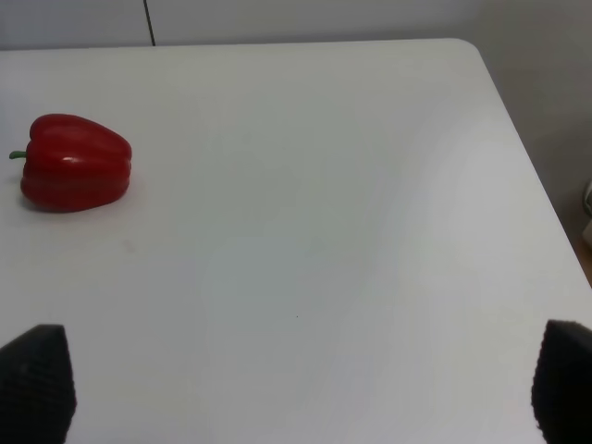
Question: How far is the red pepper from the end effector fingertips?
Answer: 0.386 meters

